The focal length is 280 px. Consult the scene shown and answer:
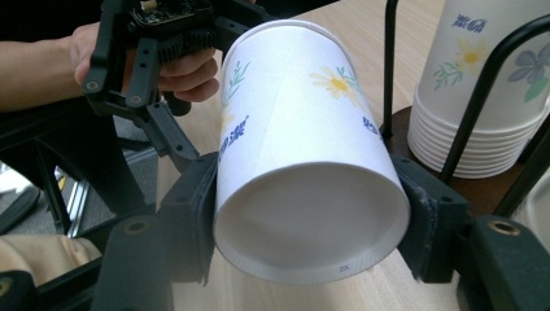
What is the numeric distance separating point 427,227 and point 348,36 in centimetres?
36.4

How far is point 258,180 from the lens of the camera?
65mm

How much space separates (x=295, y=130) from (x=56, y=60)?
0.314 m

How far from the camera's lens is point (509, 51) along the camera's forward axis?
0.111m

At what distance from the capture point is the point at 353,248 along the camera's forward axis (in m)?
0.081

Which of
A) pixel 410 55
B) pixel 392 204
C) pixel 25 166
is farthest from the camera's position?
pixel 25 166

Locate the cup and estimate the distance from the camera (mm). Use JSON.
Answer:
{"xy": [305, 175], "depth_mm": 64}

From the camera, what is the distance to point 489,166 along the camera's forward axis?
18.1 cm

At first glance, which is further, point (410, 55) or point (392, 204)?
point (410, 55)

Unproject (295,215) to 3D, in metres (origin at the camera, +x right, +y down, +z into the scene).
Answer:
(0.006, 0.015, 0.072)

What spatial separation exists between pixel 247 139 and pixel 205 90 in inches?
6.65

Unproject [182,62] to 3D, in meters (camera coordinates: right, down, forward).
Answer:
(-0.062, -0.063, 0.190)

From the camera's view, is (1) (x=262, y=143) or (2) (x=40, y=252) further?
(2) (x=40, y=252)

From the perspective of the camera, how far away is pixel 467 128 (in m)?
0.142

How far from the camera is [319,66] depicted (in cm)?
8.4

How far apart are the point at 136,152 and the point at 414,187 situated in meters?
1.502

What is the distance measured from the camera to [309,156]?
0.060 m

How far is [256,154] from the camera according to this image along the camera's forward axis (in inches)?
2.56
